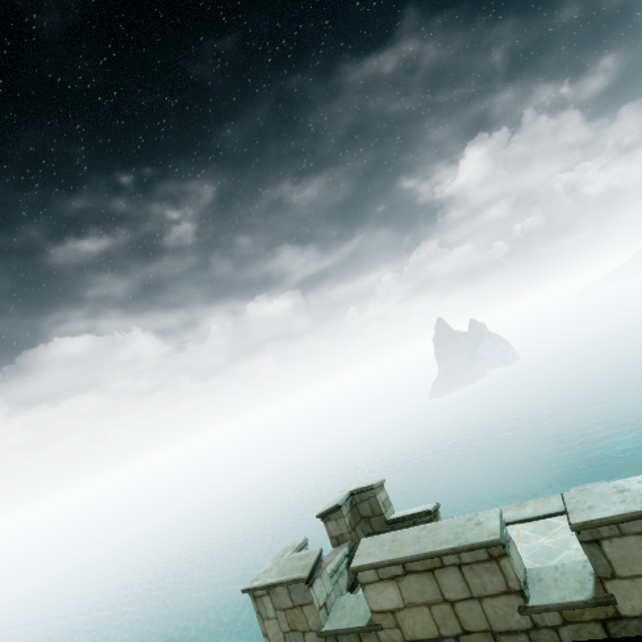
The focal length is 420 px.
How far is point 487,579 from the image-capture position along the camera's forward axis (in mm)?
5433

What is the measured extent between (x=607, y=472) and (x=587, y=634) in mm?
79429

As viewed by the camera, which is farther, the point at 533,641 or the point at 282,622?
the point at 282,622

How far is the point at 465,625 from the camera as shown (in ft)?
18.3

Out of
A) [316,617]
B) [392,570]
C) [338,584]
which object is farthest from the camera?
[338,584]

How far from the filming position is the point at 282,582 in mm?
6777

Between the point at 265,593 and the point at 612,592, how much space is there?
16.0ft

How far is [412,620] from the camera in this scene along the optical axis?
5888 millimetres

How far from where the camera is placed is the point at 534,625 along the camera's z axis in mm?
5217

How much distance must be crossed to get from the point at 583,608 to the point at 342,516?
5171mm

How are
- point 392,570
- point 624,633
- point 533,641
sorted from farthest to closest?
point 392,570 → point 533,641 → point 624,633

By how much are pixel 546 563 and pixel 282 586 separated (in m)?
4.13

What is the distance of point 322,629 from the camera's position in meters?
6.54

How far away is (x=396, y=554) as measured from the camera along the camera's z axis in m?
5.99

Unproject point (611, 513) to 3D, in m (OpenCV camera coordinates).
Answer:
(3.20, 2.14, 4.82)

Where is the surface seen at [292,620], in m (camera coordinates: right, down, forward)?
(-0.46, 4.70, 6.78)

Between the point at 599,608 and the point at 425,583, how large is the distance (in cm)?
195

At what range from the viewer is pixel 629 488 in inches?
198

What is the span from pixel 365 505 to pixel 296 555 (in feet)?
9.43

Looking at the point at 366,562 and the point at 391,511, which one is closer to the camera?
the point at 366,562

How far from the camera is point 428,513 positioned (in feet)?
30.0

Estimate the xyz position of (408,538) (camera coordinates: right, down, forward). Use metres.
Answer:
(1.24, 3.13, 6.19)
